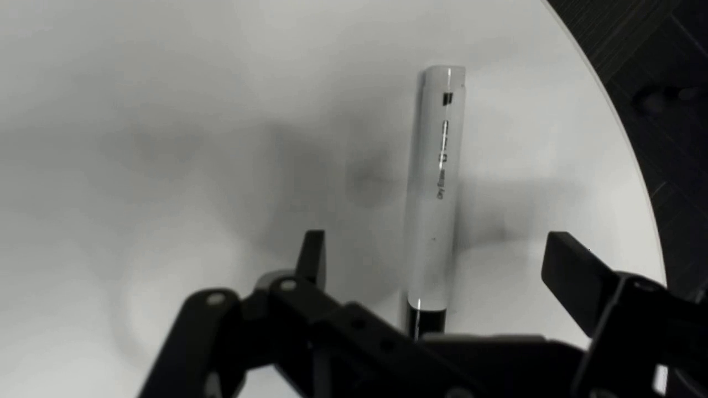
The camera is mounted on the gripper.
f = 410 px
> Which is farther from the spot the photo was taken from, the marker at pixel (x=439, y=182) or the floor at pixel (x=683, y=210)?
The floor is further.
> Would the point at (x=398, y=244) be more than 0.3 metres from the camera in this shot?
no
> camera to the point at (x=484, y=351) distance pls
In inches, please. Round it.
Approximately 4 inches.
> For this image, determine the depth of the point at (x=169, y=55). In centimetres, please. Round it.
16 centimetres from the camera.
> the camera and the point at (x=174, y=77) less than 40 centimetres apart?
yes
